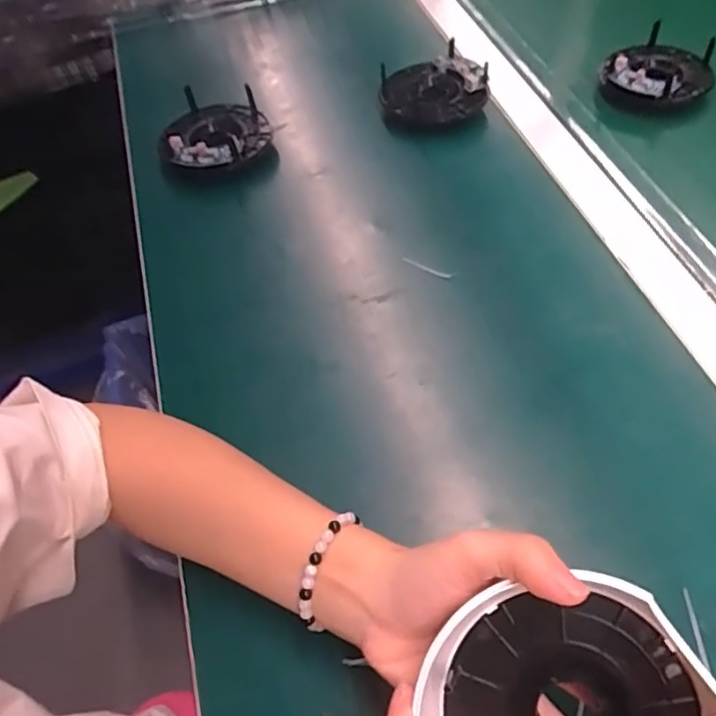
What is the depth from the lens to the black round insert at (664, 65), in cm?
56.4
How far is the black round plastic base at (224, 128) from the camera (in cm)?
53.0
